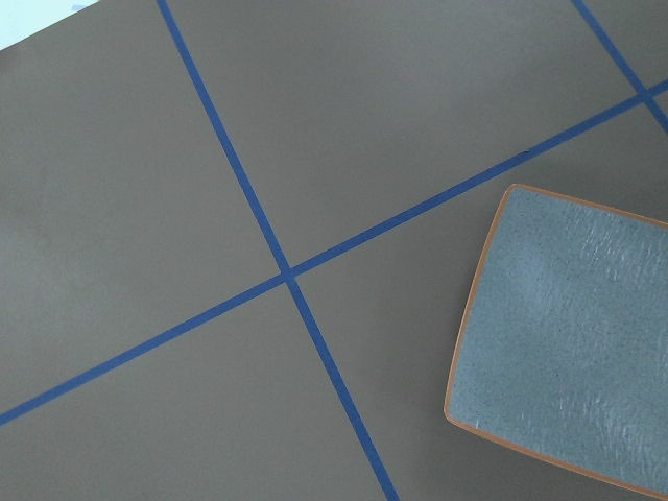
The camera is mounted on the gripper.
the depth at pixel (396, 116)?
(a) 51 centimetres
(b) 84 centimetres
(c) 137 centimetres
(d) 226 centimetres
a
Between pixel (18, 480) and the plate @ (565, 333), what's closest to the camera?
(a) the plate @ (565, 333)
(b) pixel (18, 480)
a
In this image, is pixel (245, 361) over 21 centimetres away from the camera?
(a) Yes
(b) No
a
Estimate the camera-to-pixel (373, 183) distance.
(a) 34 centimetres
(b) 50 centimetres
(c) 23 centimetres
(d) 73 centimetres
b
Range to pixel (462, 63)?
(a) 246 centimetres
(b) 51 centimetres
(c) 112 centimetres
b
